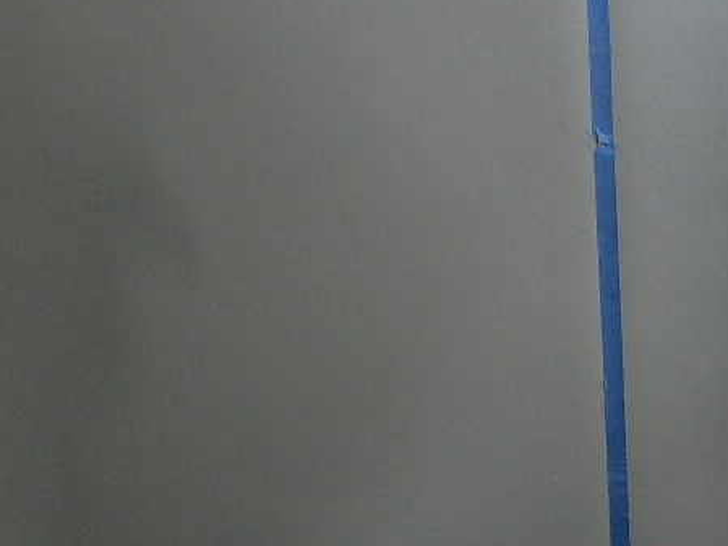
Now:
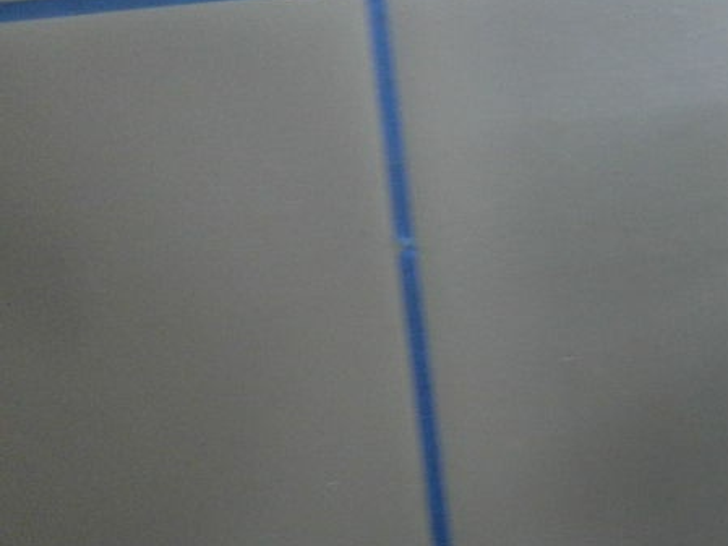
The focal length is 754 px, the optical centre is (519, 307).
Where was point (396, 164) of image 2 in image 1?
[601, 54]
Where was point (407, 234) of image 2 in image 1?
[606, 130]
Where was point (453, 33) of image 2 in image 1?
out of view
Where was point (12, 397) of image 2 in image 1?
[207, 273]
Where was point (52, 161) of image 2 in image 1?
[255, 35]
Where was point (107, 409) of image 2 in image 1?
[296, 291]
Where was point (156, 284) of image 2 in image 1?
[349, 168]
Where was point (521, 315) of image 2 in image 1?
[721, 226]
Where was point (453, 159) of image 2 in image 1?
[662, 51]
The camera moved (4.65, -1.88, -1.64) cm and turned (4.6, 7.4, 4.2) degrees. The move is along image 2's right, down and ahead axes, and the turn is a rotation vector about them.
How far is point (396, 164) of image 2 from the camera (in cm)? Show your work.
Same point in image 1: (601, 54)
Lens distortion: small
Without the rotation = (601, 54) rotated by (-4.6, -7.4, -4.2) degrees = (487, 119)
Parallax in x = 487 - 396 = 91 px
Pixels from centre = 487 - 519 = -32 px
Depth = (focal length × move right - pixels from centre × move ahead) / parallax = (754 × 4.65 - (-32) × (-1.64)) / 91 = (3506.1 - 52.48) / 91 = 3453.62 / 91 = 38.0 cm
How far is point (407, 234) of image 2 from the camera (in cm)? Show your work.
Same point in image 1: (606, 130)
Lens distortion: small
Without the rotation = (606, 130) rotated by (-4.6, -7.4, -4.2) degrees = (497, 191)
Parallax in x = 497 - 407 = 90 px
Pixels from centre = 497 - 519 = -22 px
Depth = (focal length × move right - pixels from centre × move ahead) / parallax = (754 × 4.65 - (-22) × (-1.64)) / 90 = (3506.1 - 36.08) / 90 = 3470.02 / 90 = 38.6 cm
